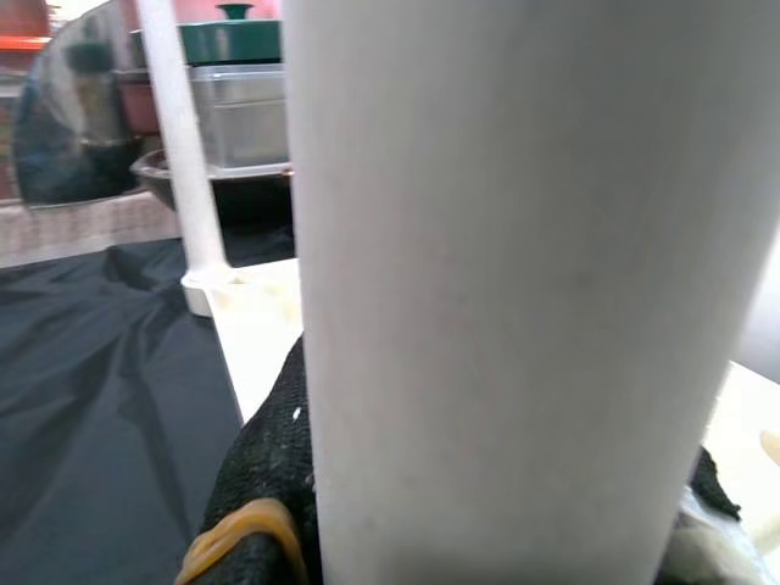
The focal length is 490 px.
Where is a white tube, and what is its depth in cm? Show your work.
Position in the image: (207, 265)
Edges: (166, 157), (203, 151)
Size in pixels = √((203 − 166)² + (157 − 151)²) = 37 px
Physical size ≈ 2.6 cm
Distance from the camera = focal length × physical size ÷ size in pixels = 490 × 2.6 ÷ 37 = 34.4 cm
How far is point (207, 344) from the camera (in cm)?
35.8
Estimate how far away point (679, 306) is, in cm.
4.9
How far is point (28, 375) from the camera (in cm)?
32.8
